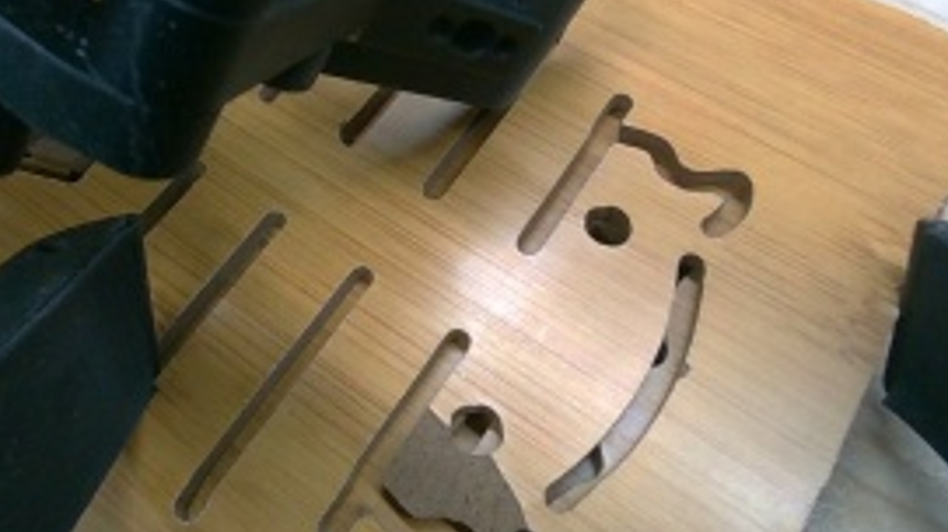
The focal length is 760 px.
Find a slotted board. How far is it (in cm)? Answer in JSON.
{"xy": [792, 82], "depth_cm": 11.0}
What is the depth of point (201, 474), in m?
0.081
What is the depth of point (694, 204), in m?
0.104
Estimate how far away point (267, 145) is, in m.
0.112
